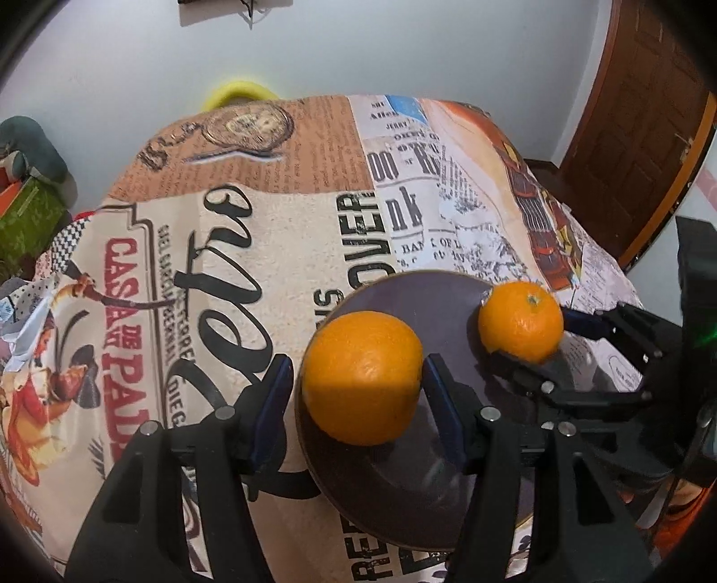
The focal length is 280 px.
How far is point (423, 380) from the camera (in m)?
0.11
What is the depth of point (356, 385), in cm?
10.1
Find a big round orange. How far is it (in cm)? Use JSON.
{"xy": [362, 361], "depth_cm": 10.4}
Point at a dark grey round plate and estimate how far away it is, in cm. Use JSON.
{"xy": [399, 490], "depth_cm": 12.3}
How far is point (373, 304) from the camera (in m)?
0.19
